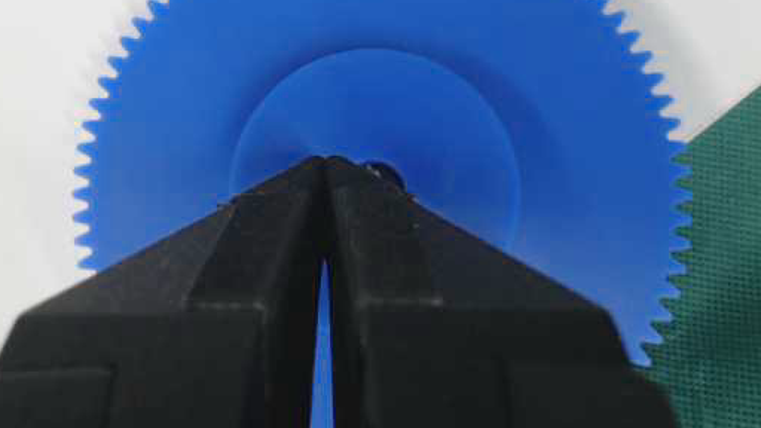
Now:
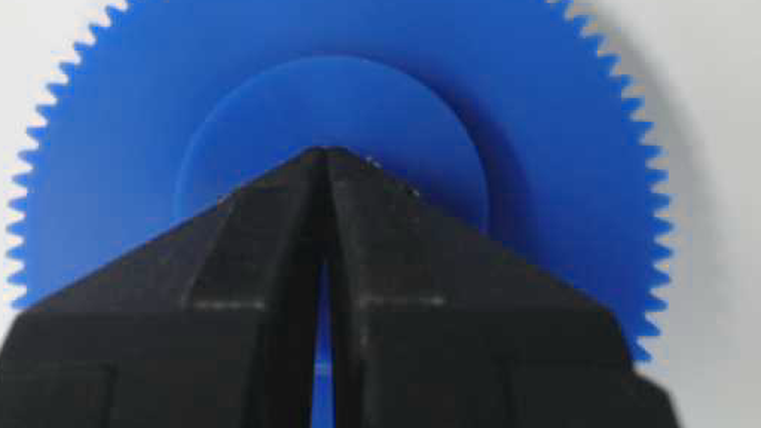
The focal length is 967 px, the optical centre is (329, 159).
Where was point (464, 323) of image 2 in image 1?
on the gripper
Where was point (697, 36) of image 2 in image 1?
out of view
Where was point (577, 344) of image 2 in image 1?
on the gripper
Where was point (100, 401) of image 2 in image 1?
on the gripper
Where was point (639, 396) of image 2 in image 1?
on the gripper
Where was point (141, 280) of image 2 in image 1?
on the gripper
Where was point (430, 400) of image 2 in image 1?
on the gripper
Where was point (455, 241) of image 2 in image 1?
on the gripper
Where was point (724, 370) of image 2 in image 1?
out of view
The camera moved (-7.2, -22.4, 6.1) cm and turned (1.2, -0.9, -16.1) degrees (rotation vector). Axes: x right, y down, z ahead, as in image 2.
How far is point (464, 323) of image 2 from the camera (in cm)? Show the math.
In image 1: it moves with the camera, so can't triangulate
Estimated depth ~ 8.0 cm
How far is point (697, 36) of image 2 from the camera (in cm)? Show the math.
In image 1: out of view, so can't triangulate
Estimated depth ~ 18.6 cm
